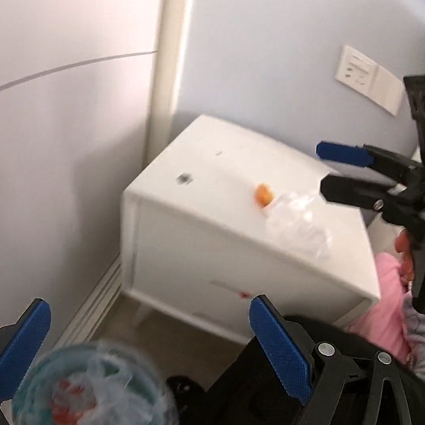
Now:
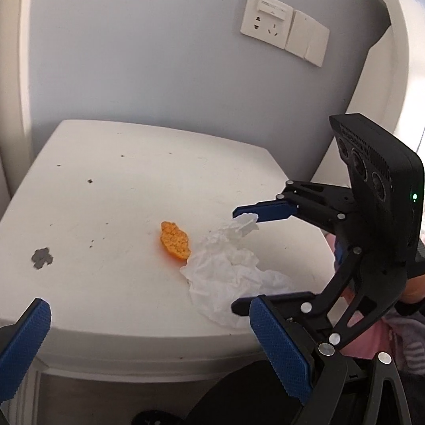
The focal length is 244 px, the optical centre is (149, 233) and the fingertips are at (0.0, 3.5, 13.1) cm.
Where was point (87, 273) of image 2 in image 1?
[210, 194]
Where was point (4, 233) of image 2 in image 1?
[159, 162]
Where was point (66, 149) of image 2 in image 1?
[204, 131]
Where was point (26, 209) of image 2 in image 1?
[175, 155]
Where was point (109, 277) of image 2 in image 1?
[223, 200]
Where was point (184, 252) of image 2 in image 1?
[268, 200]
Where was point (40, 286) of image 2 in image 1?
[180, 191]
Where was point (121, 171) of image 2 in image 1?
[240, 155]
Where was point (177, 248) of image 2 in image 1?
[265, 198]
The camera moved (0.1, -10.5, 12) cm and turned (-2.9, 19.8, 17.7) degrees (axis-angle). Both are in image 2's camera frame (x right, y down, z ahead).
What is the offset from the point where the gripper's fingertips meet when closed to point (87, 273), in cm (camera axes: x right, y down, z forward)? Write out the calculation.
In image 1: (210, 194)
Lens distortion: small
With the camera's turn undone = (210, 194) rotated by (2.9, -19.8, -17.7) degrees = (109, 178)
Disparity in y = 178 - 273 = -95 px
Pixels from centre = 178 - 233 = -55 px
Depth = (focal length * move down - pixels from centre * move ahead) / disparity = (244 * (-10.5) - (-55) * 12) / (-95) = (-2562 - (-660)) / (-95) = -1902 / (-95) = 20.0 cm
Right of the camera ≈ -5.2 cm
Down from the camera ≈ 3.4 cm
Offset = (right, down, depth) - fingertips = (-5.2, 3.4, 20.0) - (0.0, 3.5, 13.1) = (-5.2, -0.1, 6.9) cm
Between the fingers? no
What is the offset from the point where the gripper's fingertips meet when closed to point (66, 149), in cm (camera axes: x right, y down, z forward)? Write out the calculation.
In image 1: (204, 131)
Lens distortion: too large to triangulate
Depth by eye ≈ 30.7 cm
Right of the camera ≈ -11.3 cm
Down from the camera ≈ -11.5 cm
Offset = (right, down, depth) - fingertips = (-11.3, -11.5, 30.7) - (0.0, 3.5, 13.1) = (-11.3, -15.0, 17.6) cm
Between the fingers? no
